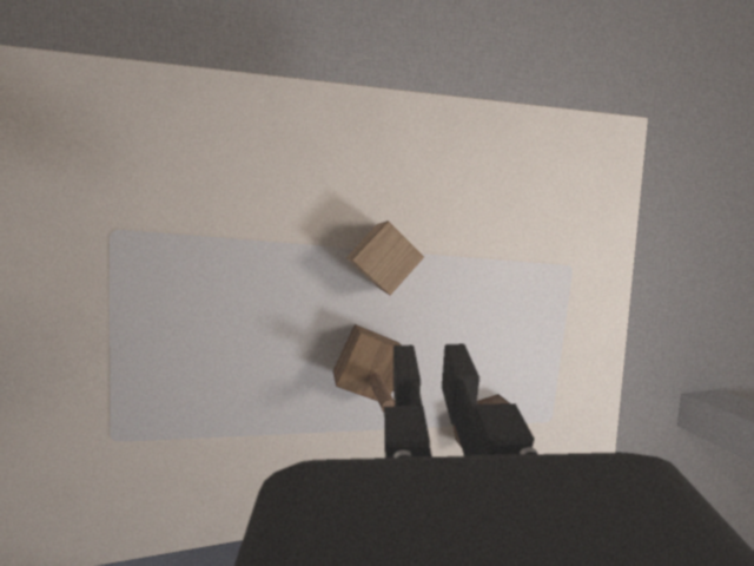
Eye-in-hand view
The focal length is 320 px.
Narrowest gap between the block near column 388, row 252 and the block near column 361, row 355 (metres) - 0.047 metres
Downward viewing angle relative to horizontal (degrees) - 76 degrees
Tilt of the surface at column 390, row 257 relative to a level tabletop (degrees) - 0 degrees
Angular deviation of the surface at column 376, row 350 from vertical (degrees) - 90 degrees
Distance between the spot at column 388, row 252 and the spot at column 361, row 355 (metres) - 0.109 metres
